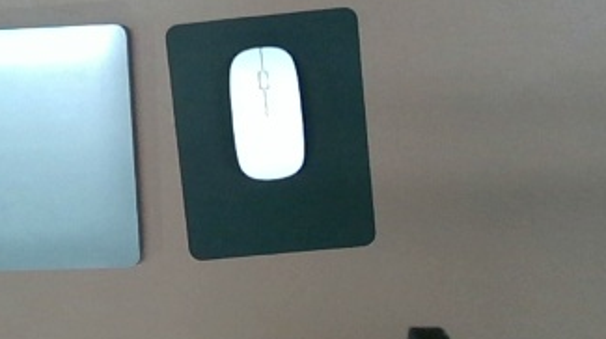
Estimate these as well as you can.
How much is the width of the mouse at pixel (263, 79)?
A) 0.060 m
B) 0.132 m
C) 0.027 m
A) 0.060 m
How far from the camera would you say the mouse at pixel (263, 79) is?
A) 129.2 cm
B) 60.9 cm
B) 60.9 cm
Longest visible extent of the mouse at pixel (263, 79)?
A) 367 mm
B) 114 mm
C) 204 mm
B) 114 mm
